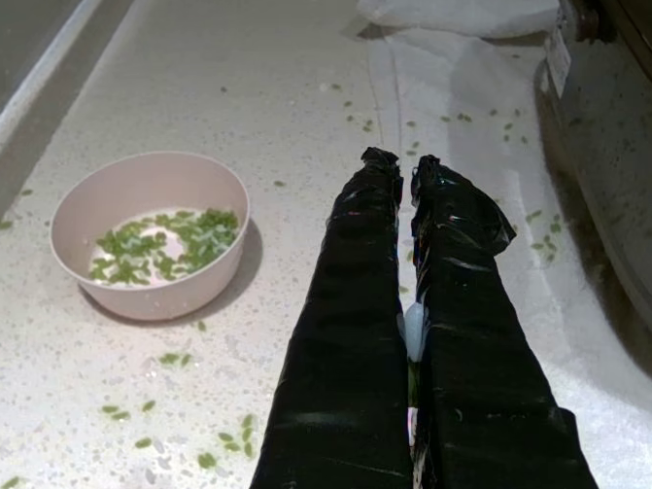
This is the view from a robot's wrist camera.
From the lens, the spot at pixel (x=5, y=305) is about forty centimetres away.
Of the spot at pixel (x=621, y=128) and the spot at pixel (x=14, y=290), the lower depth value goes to the spot at pixel (x=621, y=128).
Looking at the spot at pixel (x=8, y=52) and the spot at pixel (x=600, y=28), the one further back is the spot at pixel (x=8, y=52).
